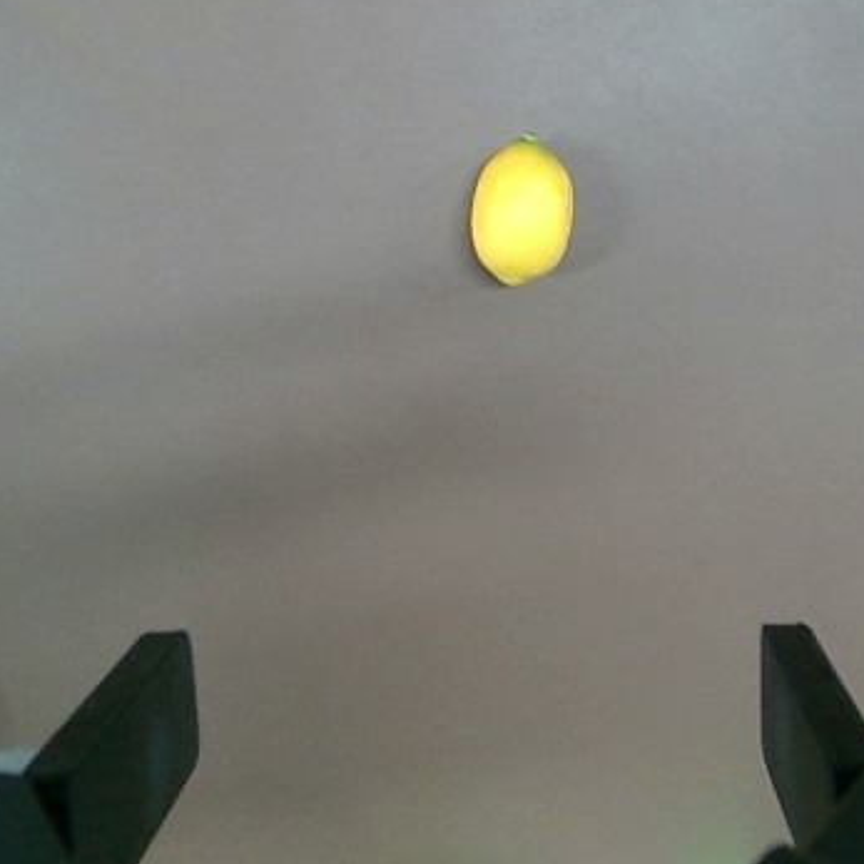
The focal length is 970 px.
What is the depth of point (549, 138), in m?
0.621
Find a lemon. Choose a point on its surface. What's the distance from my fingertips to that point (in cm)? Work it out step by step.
Where the fingertips would meet: pixel (480, 641), depth ≈ 16.4 cm
Lemon: pixel (521, 210), depth ≈ 56.7 cm
Forward = object depth - fingertip depth = 56.7 - 16.4 = 40.3 cm
Right of the fingertips ≈ -0.2 cm
Down from the fingertips ≈ -10.7 cm
Distance = √(forward² + right² + down²) = √(40.3² + (-0.2)² + (-10.7)²) = 41.7 cm
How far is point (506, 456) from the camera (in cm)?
65.4
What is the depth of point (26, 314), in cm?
63.9
